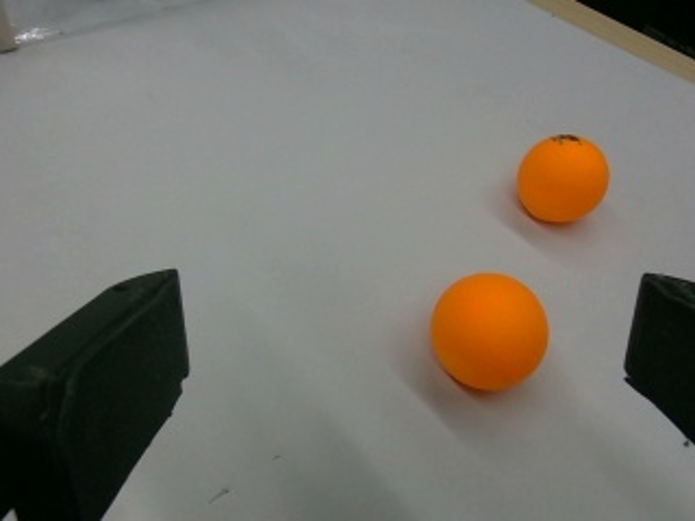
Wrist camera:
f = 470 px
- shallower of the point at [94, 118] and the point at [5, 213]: point at [5, 213]
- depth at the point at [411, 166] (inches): 9
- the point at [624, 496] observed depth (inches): 6
